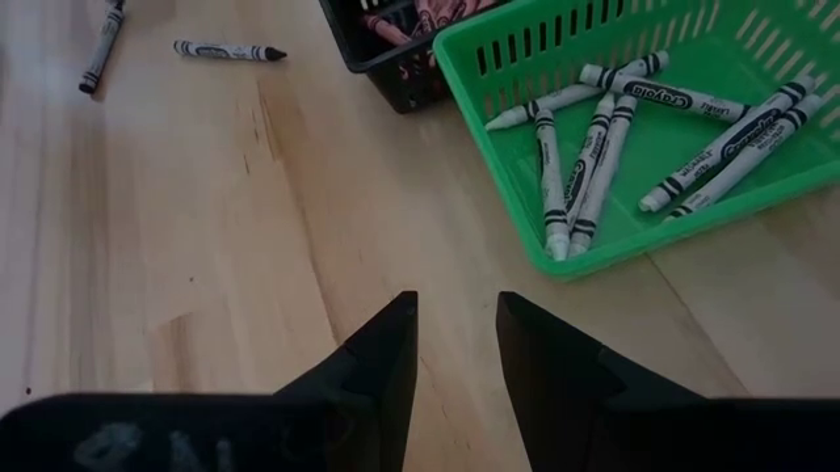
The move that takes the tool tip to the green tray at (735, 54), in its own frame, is 13.7 centimeters to the right, 7.0 centimeters up and 12.1 centimeters forward.
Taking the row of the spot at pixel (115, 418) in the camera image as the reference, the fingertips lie above it.
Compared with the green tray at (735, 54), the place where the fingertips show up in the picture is lower.
